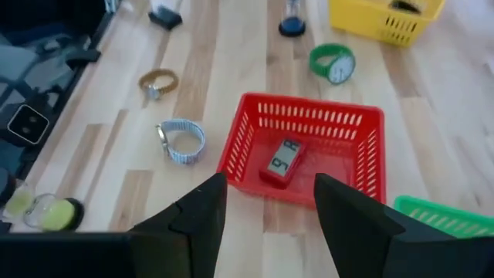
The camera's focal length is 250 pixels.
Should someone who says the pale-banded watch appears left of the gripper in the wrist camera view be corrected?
no
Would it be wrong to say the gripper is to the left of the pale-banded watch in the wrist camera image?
yes
